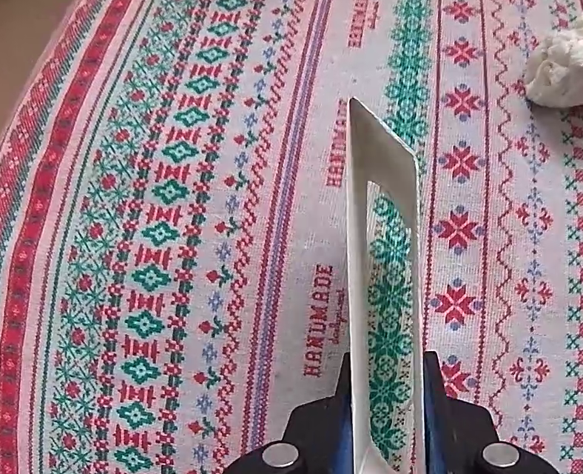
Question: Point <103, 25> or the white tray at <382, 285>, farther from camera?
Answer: Point <103, 25>.

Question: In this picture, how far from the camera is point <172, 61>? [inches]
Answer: About 8.2in from the camera.

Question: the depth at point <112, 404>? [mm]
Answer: Somewhere near 164mm.

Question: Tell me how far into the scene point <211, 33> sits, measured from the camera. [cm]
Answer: I'd estimate 21.0cm.

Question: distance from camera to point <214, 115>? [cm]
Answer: It's roughly 19.4cm from the lens.

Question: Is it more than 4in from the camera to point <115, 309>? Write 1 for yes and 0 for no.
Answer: 1

